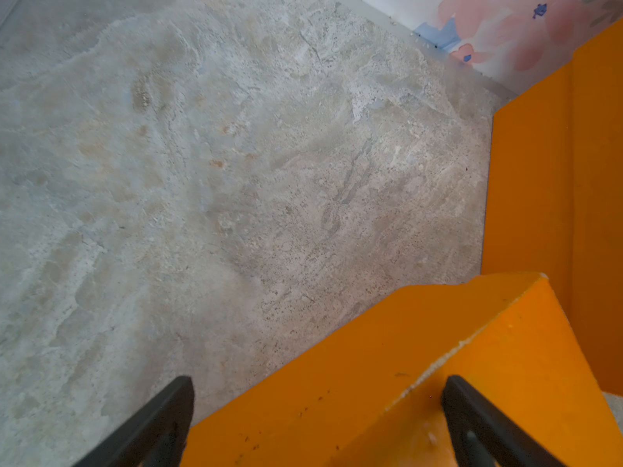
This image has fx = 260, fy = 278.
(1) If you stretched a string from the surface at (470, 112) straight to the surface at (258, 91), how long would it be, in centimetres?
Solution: 22.7 centimetres
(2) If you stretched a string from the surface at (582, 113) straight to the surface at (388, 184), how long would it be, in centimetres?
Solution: 15.3 centimetres
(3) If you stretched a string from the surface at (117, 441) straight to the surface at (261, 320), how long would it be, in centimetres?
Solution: 13.1 centimetres
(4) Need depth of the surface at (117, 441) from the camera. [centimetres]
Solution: 6.6 centimetres
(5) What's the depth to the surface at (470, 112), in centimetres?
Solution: 28.3 centimetres
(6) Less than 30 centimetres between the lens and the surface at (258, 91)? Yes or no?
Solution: yes
